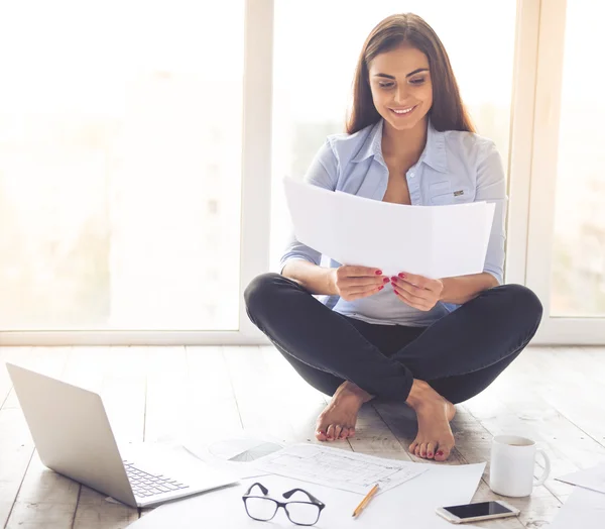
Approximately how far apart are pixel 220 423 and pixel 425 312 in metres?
0.58

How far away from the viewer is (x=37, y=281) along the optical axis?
3084 mm

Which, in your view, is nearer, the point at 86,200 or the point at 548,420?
the point at 548,420

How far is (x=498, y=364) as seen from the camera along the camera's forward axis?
217cm

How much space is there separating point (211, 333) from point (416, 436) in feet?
4.24

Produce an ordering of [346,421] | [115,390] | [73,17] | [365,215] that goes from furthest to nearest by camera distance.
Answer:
[73,17] → [115,390] → [346,421] → [365,215]

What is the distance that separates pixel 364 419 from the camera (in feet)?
7.34

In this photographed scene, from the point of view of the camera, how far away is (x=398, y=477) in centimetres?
175

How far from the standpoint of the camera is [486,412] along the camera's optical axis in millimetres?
2354

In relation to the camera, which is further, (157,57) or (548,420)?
(157,57)

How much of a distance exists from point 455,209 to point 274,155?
1510 mm

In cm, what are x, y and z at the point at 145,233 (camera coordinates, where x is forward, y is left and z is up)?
(311, 55, 11)

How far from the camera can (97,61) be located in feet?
9.93

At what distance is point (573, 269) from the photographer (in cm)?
328

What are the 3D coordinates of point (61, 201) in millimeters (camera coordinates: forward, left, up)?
(3074, 831, 217)

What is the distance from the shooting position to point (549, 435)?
216cm

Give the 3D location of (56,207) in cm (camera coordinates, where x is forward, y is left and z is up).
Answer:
(307, 84, 20)

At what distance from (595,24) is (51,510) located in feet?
8.30

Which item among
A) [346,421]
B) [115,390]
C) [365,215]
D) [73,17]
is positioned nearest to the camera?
[365,215]

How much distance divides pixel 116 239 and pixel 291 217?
136 centimetres

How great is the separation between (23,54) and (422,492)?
2.10m

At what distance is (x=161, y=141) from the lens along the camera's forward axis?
10.1 ft

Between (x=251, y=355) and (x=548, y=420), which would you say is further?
(x=251, y=355)
